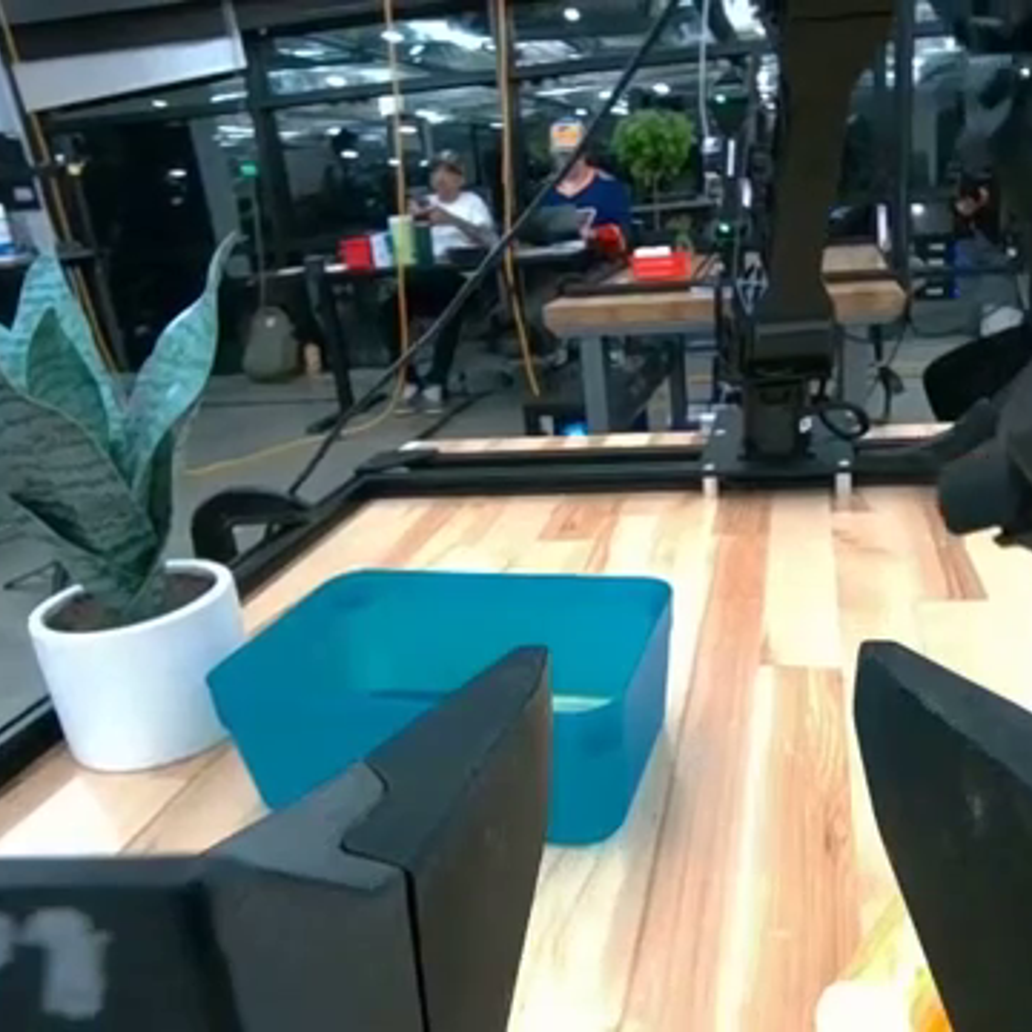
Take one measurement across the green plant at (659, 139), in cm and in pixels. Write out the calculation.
True size: about 26.7 cm
Edge pixels: (628, 171), (683, 116)
Apparent size = sqrt((683 - 628)^2 + (171 - 116)^2) = 78 px
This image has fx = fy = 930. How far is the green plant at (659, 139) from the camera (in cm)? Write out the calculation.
Depth = focal length * true size / apparent size = 930 * 26.7 / 78 = 318.3 cm
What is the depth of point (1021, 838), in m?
0.07
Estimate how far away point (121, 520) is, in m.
0.43
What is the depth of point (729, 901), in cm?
33.8
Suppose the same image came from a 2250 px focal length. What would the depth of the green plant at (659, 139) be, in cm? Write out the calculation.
Depth = focal length * true size / apparent size = 2250 * 26.7 / 78 = 770.2 cm
